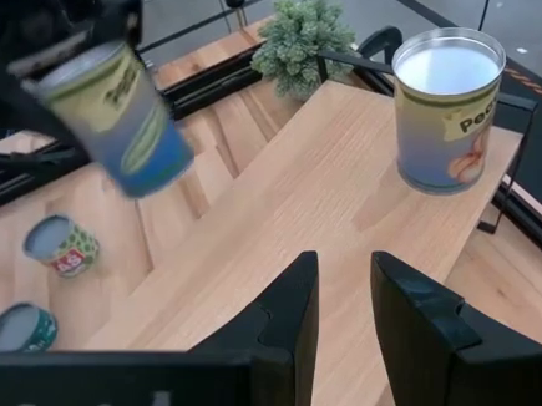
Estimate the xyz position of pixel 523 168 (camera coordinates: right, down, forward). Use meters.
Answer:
(0.927, -0.125, 1.386)

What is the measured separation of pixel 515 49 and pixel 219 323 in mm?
2032

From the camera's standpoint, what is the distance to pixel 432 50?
25.0 centimetres

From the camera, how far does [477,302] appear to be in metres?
0.39

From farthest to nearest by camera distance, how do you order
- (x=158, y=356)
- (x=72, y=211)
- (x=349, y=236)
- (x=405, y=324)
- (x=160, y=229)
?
(x=72, y=211) > (x=160, y=229) > (x=349, y=236) > (x=405, y=324) > (x=158, y=356)

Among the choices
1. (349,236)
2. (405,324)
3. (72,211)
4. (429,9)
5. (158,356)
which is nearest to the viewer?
(158,356)

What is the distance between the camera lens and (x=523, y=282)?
0.38 meters

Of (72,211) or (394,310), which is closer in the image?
(394,310)

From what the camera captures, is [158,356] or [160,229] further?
[160,229]

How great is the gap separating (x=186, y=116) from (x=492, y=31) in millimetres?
1833

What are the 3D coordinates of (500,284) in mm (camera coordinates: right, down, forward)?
(233, 83, 388)

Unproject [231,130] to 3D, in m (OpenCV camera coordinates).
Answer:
(-0.061, -0.114, 0.642)

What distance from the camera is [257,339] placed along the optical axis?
0.205 feet

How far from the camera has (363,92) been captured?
1.291 feet

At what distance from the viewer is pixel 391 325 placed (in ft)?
0.29

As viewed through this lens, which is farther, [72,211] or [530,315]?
[72,211]

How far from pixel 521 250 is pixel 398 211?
19.7 centimetres

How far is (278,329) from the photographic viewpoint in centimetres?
6.5

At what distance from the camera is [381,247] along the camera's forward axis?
0.29 metres

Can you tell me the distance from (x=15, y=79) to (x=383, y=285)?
12.50 inches

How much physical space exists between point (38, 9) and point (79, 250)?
309 mm

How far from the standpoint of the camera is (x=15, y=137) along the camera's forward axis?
0.80m

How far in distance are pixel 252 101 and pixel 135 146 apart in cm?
39.6
